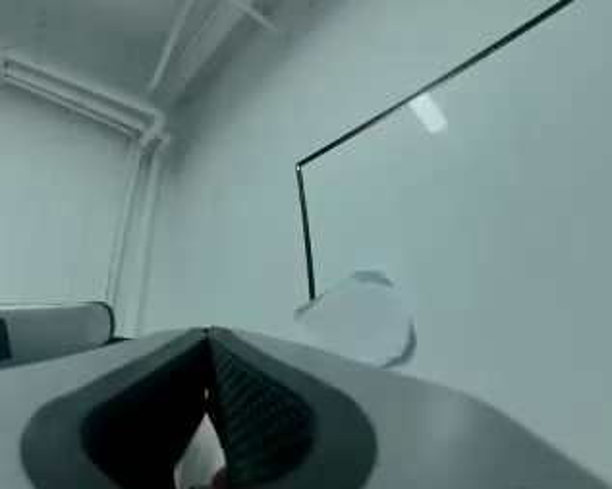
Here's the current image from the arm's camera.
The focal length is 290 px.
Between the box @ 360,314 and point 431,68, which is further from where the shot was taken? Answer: point 431,68
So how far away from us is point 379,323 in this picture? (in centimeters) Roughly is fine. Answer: approximately 68 cm
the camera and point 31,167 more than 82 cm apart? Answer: yes
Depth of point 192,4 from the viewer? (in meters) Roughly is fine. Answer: approximately 1.60 m
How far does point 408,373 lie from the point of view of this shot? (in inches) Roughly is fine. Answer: approximately 25 in
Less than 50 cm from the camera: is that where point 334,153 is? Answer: no
